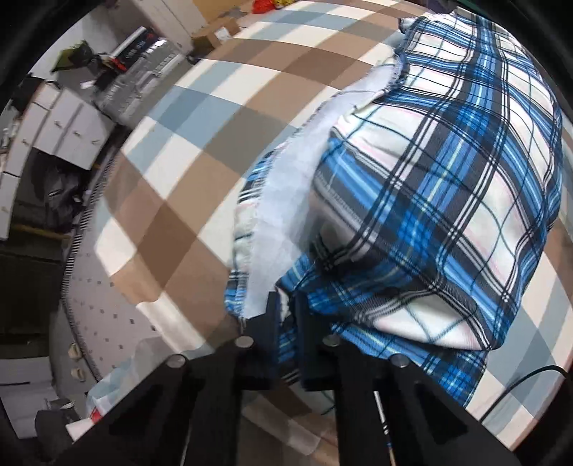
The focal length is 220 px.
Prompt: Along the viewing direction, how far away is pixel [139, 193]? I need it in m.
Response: 0.207 m

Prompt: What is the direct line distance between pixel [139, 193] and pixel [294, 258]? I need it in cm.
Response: 20.1 cm

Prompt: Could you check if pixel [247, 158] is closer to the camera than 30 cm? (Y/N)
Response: Y

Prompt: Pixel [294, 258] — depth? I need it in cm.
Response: 12.6 cm

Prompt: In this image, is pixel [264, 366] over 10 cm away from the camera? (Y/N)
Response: N

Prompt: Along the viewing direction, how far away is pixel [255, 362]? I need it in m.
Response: 0.068 m

